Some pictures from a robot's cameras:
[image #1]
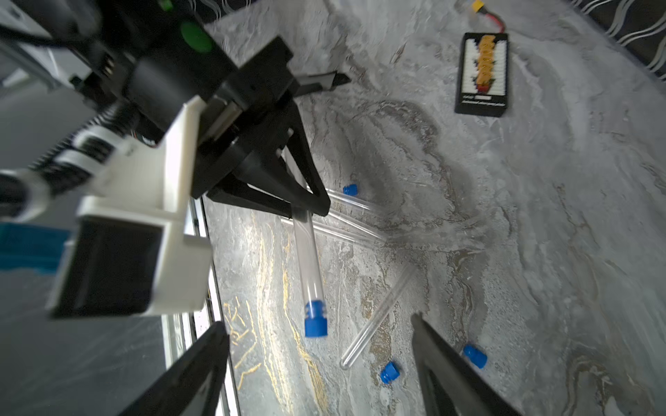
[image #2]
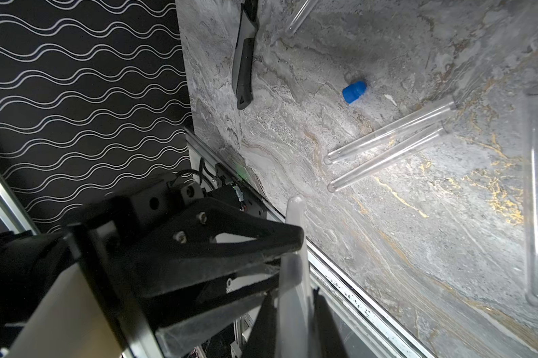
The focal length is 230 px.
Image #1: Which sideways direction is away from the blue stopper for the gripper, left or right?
Left.
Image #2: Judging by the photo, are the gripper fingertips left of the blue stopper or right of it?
Left.
